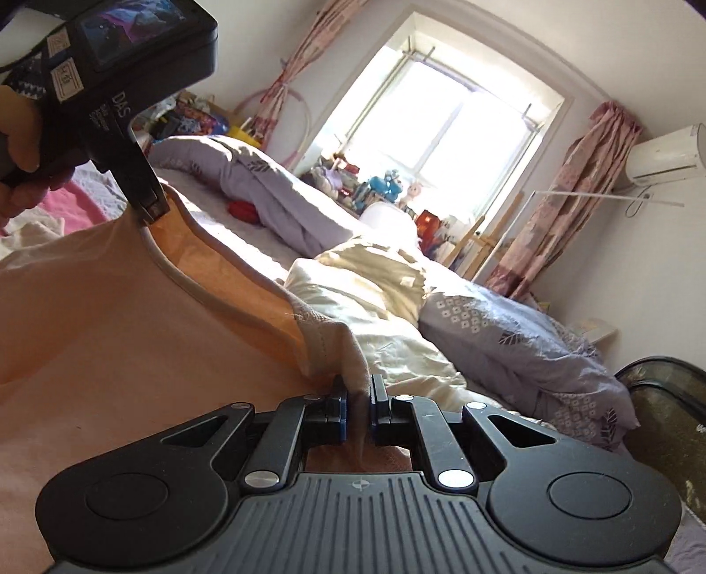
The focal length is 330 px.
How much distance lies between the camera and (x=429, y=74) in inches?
102.08

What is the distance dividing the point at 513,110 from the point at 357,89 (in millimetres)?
1475

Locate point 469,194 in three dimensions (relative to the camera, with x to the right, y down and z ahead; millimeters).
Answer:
(994, -1009, 2785)

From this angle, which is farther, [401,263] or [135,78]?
[401,263]

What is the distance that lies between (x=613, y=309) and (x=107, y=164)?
207.7 centimetres

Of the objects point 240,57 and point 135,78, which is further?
point 240,57

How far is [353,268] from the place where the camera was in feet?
2.58

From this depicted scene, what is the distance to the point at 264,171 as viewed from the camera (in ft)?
3.04

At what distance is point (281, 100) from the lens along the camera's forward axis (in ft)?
6.92

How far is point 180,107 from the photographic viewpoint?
4.987 feet

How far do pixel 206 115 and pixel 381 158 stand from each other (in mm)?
1699

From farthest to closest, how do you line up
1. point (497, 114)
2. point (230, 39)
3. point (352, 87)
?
1. point (497, 114)
2. point (352, 87)
3. point (230, 39)

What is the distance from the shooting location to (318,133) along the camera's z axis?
2218mm

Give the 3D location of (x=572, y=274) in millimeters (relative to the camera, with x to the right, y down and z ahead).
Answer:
(1520, -216, 2013)

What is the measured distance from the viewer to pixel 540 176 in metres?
2.01

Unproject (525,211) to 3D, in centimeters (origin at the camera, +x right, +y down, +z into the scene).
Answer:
(114.1, -64.5, 201.7)

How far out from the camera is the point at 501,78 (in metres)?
2.18

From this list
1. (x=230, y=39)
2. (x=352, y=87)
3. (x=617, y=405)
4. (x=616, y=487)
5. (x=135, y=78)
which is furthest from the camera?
(x=352, y=87)

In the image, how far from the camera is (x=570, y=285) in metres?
2.03

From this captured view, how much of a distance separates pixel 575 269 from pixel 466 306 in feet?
5.60

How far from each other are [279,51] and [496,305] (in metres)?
2.49

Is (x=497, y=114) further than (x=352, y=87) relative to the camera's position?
Yes

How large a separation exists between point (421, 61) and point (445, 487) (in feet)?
11.36
